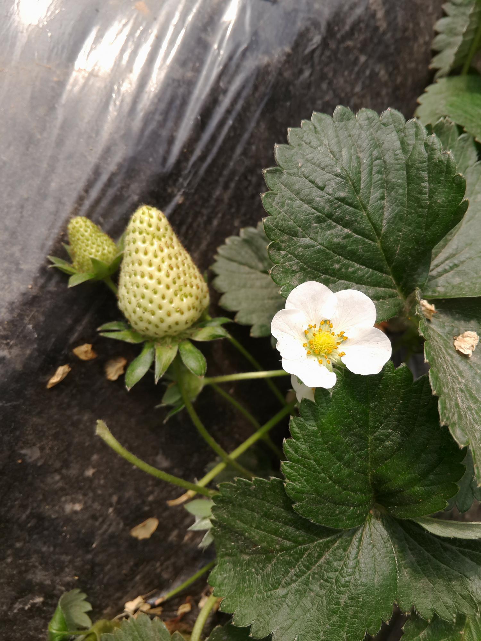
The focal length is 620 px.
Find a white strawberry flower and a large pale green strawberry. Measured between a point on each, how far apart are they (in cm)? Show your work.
White strawberry flower: pixel (328, 334), depth ≈ 15.7 cm
Large pale green strawberry: pixel (158, 278), depth ≈ 16.3 cm
Difference in the image plane ≈ 4.6 cm
Depth difference = 16.3 − 15.7 = 0.6 cm
Total distance = √(difference in the image plane² + depth difference²) = √(4.6² + 0.6²) = 4.6 cm
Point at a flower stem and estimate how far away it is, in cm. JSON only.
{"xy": [237, 452], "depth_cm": 19.9}
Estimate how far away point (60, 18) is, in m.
0.176
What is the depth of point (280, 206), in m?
0.163
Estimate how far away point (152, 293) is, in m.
0.163
